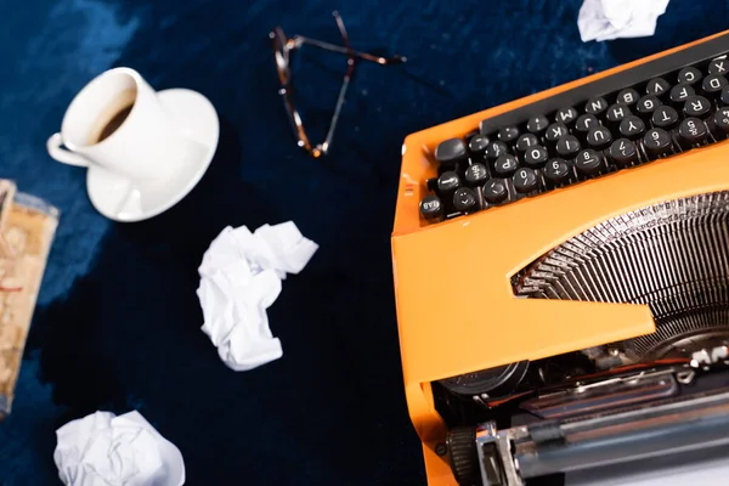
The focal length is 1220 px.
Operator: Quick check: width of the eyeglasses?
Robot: About 11.4 cm across.
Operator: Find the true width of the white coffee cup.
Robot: About 7.9 cm.
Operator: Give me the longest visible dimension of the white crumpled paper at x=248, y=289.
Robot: Probably 11.2 cm.
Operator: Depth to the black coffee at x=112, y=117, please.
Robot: About 95.3 cm.
